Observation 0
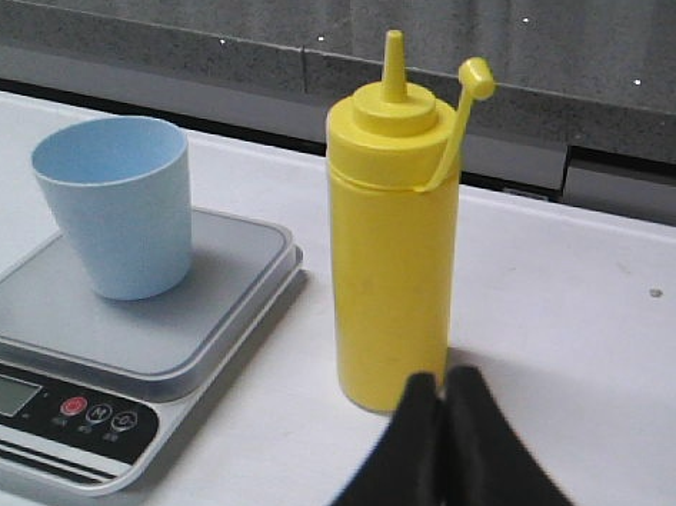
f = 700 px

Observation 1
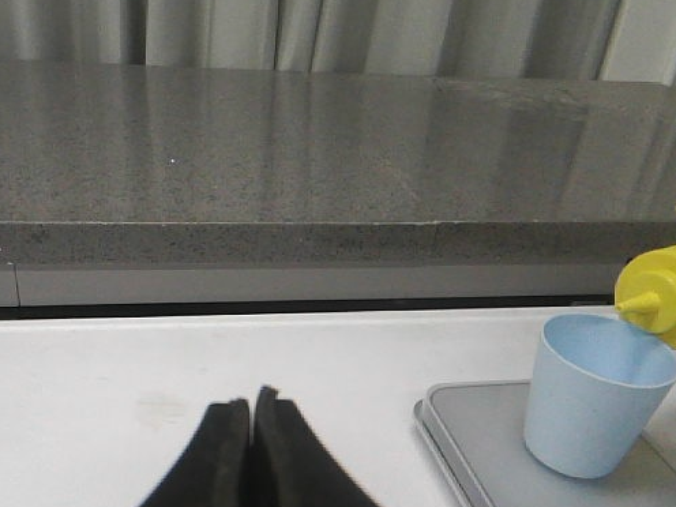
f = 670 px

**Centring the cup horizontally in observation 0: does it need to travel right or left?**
Right.

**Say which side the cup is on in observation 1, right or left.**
Right.

